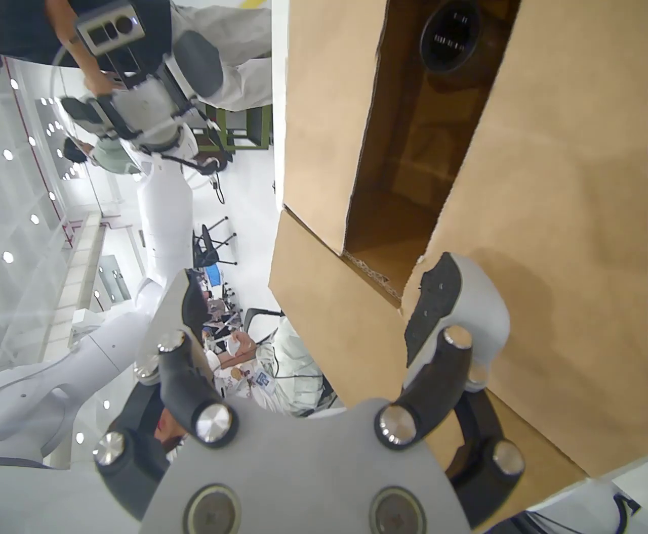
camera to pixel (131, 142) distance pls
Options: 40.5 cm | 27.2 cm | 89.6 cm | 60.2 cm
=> 27.2 cm
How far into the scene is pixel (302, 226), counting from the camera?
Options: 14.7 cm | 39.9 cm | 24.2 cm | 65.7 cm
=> 24.2 cm
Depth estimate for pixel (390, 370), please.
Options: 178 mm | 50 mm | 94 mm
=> 178 mm
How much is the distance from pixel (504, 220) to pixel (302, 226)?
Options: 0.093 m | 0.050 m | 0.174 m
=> 0.174 m
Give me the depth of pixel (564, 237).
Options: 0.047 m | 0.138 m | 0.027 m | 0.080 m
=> 0.080 m
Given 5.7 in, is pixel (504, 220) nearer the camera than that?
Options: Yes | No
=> Yes
